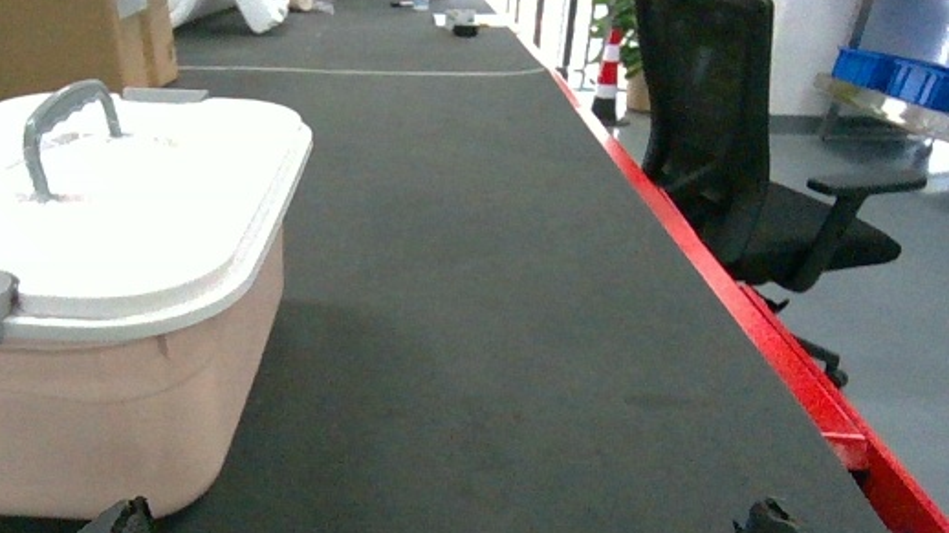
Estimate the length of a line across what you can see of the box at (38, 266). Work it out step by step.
Physical span: about 22.0 cm
Edge pixels: (26, 513), (47, 100)
Apparent span = sqrt((47 - 26)^2 + (513 - 100)^2) = 414 px
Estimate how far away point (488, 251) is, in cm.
73.1
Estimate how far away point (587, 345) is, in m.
0.57
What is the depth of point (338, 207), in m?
0.83
